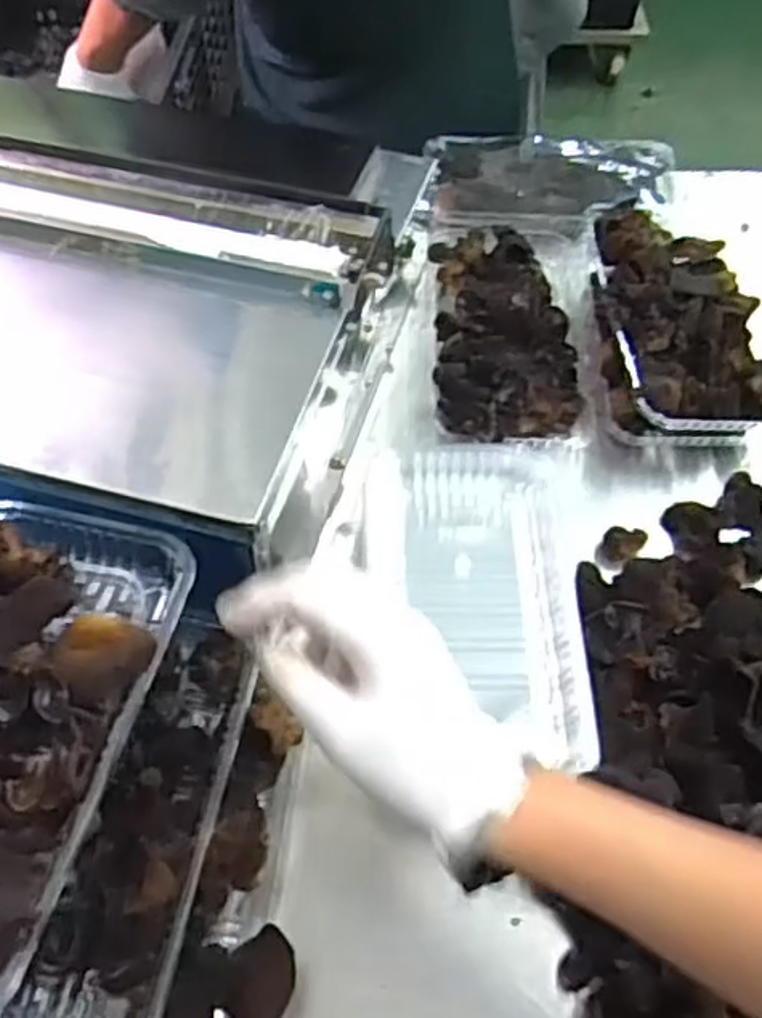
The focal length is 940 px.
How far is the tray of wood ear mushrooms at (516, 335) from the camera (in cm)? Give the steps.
Edge pixels: (504, 226), (504, 441)
Real size ~ 17.6 cm
Size in the image = 441 - 226 = 215 px
Distance from the camera = focal length * real size / size in the image = 940 * 17.6 / 215 = 76.9 cm
